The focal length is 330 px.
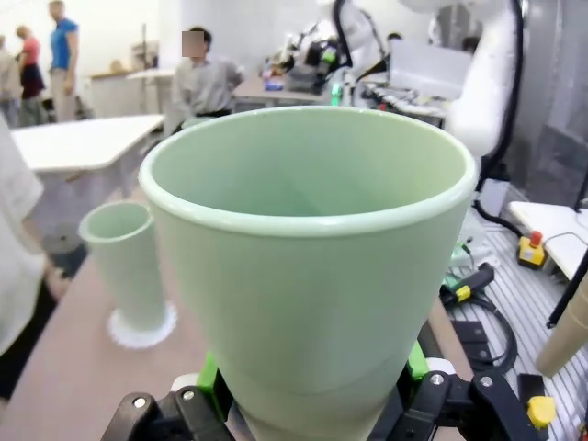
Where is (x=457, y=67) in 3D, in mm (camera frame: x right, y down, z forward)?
(1043, -1010, 1801)

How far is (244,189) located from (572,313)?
25.06 inches

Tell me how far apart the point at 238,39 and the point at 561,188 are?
14.655 ft

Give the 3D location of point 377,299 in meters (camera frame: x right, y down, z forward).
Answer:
(0.016, 0.014, 0.061)

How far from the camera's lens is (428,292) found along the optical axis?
71 millimetres

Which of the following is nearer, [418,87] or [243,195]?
[243,195]

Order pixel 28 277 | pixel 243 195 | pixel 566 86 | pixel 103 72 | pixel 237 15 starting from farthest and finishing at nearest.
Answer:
pixel 237 15 → pixel 103 72 → pixel 566 86 → pixel 28 277 → pixel 243 195

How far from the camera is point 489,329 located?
24.09 inches

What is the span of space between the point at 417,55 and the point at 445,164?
7.469 feet

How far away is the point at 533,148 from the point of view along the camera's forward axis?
286.9 cm

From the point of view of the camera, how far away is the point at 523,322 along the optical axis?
2.053 feet

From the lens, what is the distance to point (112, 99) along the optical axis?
320.5cm

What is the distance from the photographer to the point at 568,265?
70.1 cm

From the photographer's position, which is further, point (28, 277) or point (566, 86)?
point (566, 86)

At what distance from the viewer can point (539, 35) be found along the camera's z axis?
2373mm

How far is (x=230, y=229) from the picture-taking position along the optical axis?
2.06 inches

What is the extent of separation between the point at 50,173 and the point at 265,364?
114.5 centimetres

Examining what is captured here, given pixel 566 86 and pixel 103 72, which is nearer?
pixel 566 86

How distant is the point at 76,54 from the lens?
2228 millimetres

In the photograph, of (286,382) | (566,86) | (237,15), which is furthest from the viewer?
(237,15)

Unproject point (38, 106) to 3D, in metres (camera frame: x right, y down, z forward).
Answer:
(-2.944, -1.370, 2.853)

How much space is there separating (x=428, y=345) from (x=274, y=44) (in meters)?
4.694
